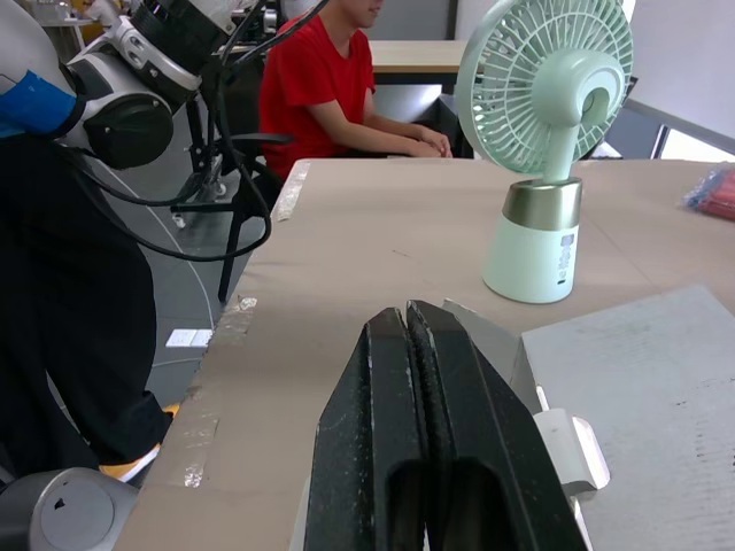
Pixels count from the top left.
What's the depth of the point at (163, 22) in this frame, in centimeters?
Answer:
around 29.0cm
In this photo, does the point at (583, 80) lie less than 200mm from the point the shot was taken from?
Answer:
no
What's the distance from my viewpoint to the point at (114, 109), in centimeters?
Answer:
around 28.9cm
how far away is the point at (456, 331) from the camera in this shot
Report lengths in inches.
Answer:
around 3.1in
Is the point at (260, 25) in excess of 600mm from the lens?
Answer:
no
